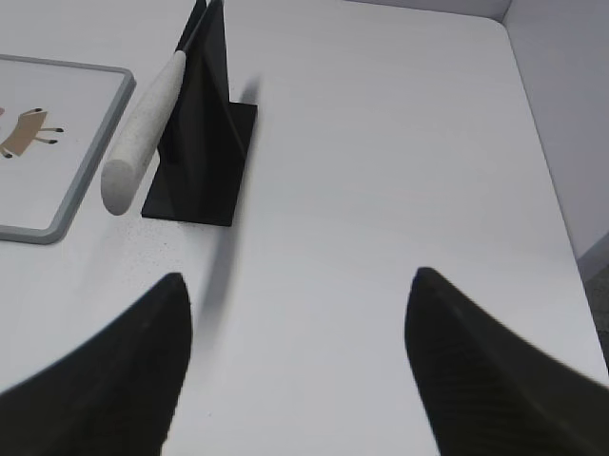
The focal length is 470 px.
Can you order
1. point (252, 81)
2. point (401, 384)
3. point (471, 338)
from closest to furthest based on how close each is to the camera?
point (471, 338) → point (401, 384) → point (252, 81)

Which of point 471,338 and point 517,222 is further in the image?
point 517,222

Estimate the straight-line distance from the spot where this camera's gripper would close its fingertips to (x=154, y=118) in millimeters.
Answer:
192

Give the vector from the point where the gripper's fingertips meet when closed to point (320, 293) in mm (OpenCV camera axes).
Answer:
(12, 41, 253)

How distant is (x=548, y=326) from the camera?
0.37 m

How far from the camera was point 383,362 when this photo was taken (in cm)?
34.6

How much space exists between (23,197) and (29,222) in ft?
0.10

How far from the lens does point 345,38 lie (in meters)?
0.58

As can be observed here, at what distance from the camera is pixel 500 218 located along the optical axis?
434 mm

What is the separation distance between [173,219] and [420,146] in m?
0.26

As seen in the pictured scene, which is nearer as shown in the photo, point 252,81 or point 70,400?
point 70,400

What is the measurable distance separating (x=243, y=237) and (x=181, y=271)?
58mm

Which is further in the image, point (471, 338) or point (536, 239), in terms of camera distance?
point (536, 239)

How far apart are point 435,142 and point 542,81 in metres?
0.14

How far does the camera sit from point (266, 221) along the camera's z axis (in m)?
0.41

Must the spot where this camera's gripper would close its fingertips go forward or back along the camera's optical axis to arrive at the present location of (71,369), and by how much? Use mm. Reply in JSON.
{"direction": "back", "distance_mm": 44}

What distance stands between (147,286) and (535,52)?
1.584ft

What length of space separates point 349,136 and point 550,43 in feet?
0.79

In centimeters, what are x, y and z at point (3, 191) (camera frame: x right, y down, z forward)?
(-25.8, -1.7, 40.1)

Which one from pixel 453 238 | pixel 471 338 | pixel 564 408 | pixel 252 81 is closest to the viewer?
pixel 564 408

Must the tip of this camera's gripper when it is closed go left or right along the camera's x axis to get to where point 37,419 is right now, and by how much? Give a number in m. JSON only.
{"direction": "left", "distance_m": 0.035}

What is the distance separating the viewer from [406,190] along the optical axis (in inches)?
17.52

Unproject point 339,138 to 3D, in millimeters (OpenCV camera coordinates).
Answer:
(34, -75, 480)

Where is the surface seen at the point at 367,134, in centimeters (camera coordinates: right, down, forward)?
(6.4, -8.0, 48.6)

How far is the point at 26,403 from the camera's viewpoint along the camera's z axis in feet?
0.22

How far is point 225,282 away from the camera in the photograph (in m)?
0.37

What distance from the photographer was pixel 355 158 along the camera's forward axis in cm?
46.5
